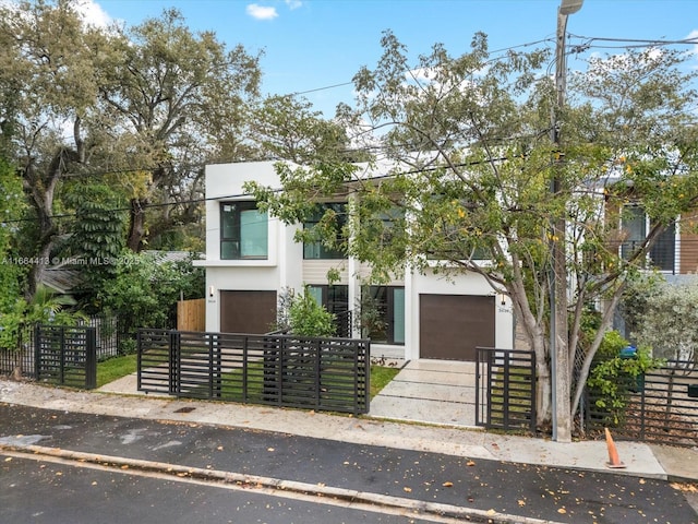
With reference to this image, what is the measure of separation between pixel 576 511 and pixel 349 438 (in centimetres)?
336

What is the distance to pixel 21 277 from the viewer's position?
14.9 meters

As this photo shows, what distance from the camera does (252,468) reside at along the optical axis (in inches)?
244

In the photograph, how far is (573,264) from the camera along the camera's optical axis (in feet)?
22.3

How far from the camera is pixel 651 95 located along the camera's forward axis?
305 inches

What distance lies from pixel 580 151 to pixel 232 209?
10872mm

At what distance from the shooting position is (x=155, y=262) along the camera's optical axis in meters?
15.9

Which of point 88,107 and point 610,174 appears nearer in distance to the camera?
point 610,174

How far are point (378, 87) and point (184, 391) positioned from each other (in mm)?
6971

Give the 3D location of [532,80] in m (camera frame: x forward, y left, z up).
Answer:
(7.15, -2.85, 2.82)

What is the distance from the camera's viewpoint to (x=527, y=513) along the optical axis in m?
5.09

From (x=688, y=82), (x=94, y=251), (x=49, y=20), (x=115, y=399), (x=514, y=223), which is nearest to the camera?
(x=514, y=223)

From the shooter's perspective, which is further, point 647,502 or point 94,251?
point 94,251

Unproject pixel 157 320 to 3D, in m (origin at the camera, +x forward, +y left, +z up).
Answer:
(15.30, 6.35, -1.94)

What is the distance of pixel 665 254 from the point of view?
12219mm

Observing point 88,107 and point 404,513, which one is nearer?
point 404,513

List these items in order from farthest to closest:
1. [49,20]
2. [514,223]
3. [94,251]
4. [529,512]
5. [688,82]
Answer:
[94,251] → [49,20] → [688,82] → [514,223] → [529,512]

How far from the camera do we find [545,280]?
735 cm

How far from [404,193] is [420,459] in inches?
161

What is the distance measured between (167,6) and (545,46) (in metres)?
17.1

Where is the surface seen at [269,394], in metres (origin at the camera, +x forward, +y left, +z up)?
(8.92, 1.53, -2.56)

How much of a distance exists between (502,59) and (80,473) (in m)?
8.43

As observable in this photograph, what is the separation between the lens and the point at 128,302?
47.4 feet
